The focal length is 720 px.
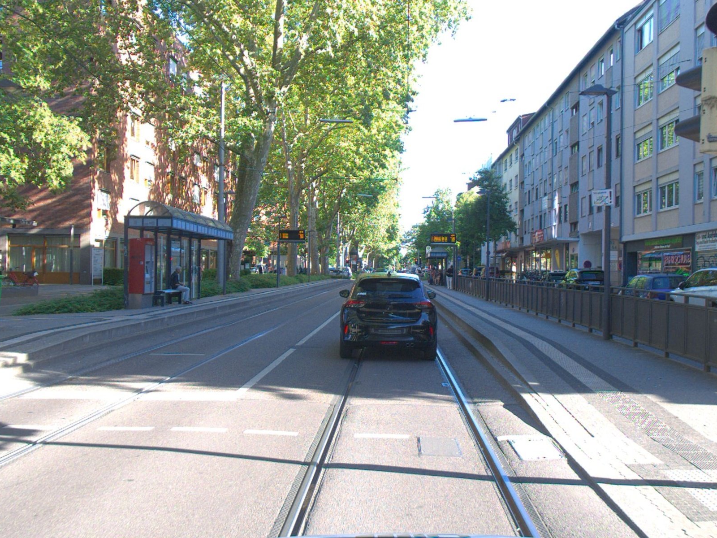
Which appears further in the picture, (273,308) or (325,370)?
(273,308)

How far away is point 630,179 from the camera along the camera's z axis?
39612 millimetres

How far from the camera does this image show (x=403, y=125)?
61.3m

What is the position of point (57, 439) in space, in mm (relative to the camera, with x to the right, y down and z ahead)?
(-2709, 1462, 6585)

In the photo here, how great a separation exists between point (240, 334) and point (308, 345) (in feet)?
10.6

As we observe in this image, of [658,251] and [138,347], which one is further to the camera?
[658,251]

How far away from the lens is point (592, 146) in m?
48.1

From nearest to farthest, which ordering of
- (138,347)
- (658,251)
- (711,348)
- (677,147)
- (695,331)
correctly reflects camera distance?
(711,348), (695,331), (138,347), (677,147), (658,251)

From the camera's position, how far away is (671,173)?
1342 inches

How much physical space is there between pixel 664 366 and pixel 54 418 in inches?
301

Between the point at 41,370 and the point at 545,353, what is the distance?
7.49 meters

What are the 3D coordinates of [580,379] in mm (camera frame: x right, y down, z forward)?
(2764, 1306, 8967)

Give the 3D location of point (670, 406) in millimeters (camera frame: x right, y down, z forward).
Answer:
(3264, 1377, 7513)

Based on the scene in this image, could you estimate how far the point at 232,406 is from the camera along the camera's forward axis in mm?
8040

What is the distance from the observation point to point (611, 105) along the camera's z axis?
13.4 metres

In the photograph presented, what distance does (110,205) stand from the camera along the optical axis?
4984 centimetres

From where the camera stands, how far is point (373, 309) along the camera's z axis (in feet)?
38.8

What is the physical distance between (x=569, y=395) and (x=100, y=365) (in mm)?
7247

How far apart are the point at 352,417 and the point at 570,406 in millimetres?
2330

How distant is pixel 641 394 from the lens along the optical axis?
8048mm

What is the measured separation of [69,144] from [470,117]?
1762cm

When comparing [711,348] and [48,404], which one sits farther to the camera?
[711,348]

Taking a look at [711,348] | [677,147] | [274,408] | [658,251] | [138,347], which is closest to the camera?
[274,408]
